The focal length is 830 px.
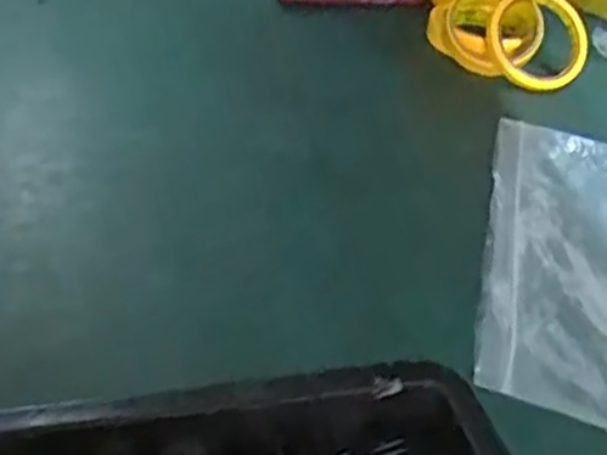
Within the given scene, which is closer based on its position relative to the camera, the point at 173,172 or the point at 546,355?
the point at 546,355

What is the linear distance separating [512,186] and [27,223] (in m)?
0.355

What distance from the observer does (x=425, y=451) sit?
40.9 centimetres

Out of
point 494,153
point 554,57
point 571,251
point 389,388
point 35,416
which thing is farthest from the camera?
point 554,57

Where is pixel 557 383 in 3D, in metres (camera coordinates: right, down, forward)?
(0.140, 0.086, 0.493)

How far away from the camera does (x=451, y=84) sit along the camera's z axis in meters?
0.870

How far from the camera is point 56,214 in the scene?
0.564m

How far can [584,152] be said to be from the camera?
0.694m

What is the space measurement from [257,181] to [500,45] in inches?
12.21

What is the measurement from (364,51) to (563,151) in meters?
0.310

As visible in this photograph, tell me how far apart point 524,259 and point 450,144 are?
126 millimetres

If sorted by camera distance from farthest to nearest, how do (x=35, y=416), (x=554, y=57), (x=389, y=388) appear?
(x=554, y=57) > (x=389, y=388) > (x=35, y=416)

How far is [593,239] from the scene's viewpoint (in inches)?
24.16

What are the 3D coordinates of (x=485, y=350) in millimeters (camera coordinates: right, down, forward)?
(104, 70, 502)

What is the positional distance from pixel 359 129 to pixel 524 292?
1.355 feet

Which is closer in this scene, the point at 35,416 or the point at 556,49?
the point at 35,416

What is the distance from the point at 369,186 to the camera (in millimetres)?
642

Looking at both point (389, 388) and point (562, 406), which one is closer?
point (389, 388)

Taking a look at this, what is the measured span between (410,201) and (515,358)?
0.177 m

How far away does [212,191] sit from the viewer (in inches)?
23.74

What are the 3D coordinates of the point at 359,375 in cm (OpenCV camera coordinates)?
(2.5, 6.7, 39.3)

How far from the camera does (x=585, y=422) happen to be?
1.563ft

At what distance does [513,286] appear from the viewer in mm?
545
